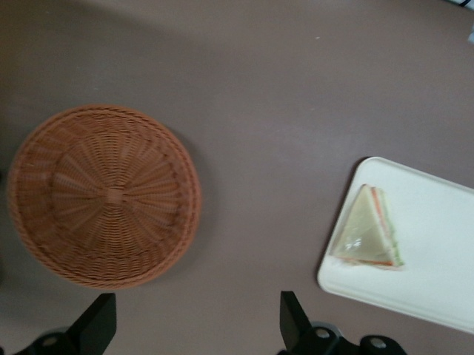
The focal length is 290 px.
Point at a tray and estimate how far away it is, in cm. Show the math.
Position in the image: (436, 274)
Edge pixels: (393, 309), (432, 175)
Apparent span = √((432 − 393)² + (309 − 175)²) = 140 px
Real span ≈ 26.6 cm
Depth = focal length × real span / apparent span = 290 × 26.6 / 140 = 55.1 cm
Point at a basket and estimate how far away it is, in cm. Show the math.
Position in the image: (104, 194)
Edge pixels: (14, 222), (195, 171)
Apparent span = √((195 − 14)² + (222 − 171)²) = 188 px
Real span ≈ 28.7 cm
Depth = focal length × real span / apparent span = 290 × 28.7 / 188 = 44.3 cm
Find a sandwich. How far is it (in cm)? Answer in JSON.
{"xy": [367, 239], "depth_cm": 51.6}
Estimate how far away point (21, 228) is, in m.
0.436
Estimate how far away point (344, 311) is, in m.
0.540
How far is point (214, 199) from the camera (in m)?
0.507
